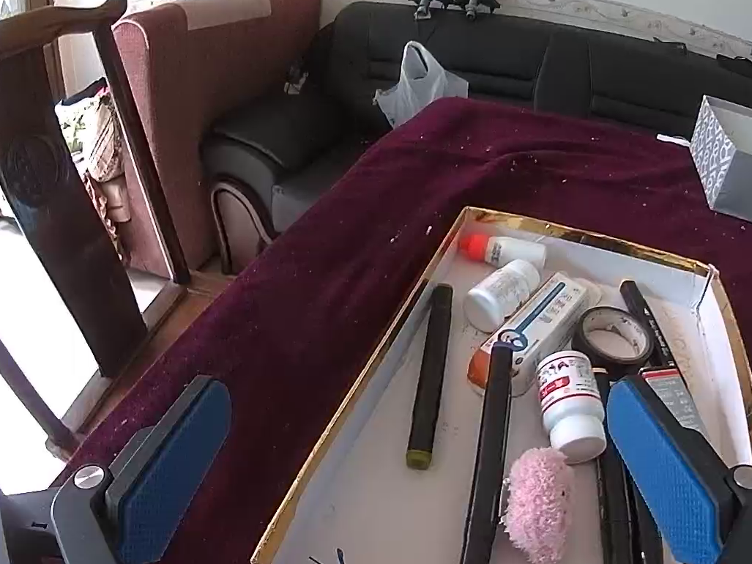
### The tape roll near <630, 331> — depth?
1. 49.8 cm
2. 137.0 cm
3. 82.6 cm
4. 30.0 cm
4

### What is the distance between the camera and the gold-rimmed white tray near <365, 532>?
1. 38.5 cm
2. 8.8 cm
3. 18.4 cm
3

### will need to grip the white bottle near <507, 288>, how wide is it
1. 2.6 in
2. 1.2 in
2

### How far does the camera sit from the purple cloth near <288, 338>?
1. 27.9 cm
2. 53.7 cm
1

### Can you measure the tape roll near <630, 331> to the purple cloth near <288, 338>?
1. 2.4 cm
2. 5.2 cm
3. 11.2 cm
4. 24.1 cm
4

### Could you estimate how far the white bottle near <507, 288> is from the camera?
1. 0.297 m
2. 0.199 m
1

